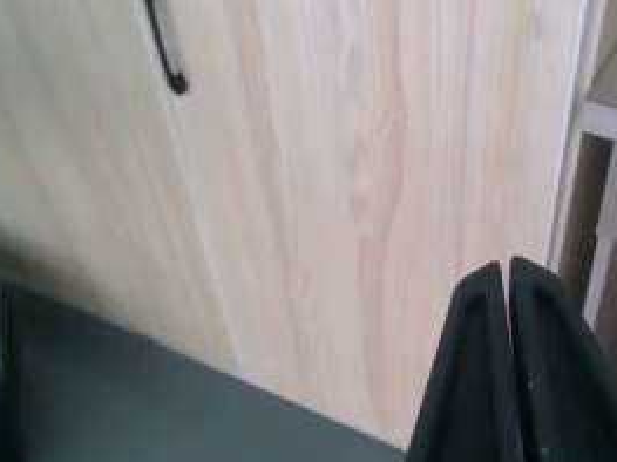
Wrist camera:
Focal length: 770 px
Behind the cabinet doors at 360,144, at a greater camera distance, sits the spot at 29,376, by forty-nine centimetres.
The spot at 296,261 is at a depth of eighty-five centimetres.
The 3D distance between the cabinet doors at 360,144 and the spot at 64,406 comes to sixty-eight centimetres.
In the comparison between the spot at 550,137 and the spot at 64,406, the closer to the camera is the spot at 550,137.
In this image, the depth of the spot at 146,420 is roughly one hundred eleven centimetres.
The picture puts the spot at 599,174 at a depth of sixty-four centimetres.
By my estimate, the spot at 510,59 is fifty-seven centimetres from the camera.
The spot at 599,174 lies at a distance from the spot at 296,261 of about thirty-four centimetres.
